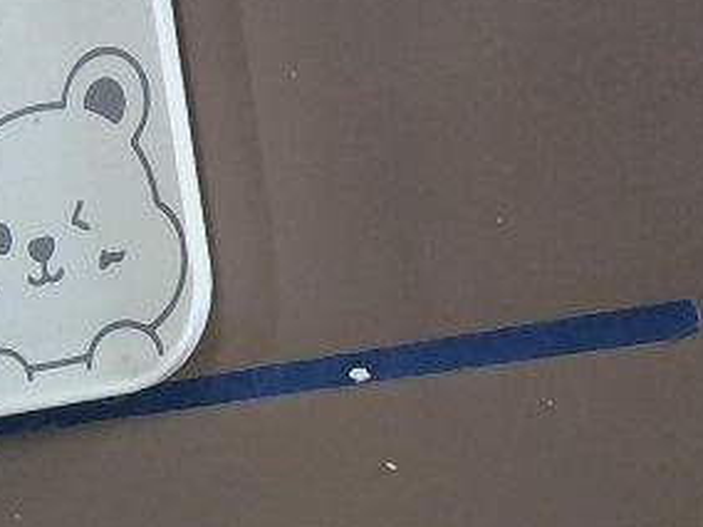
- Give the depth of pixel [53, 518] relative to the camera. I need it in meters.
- approximately 0.394 m
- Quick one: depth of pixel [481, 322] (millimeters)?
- approximately 316 mm
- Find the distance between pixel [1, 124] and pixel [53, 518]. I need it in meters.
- approximately 0.135 m
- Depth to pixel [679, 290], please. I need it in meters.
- approximately 0.287 m
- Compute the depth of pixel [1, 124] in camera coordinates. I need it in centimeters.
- approximately 41.0 cm
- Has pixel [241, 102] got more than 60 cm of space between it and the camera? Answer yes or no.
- no
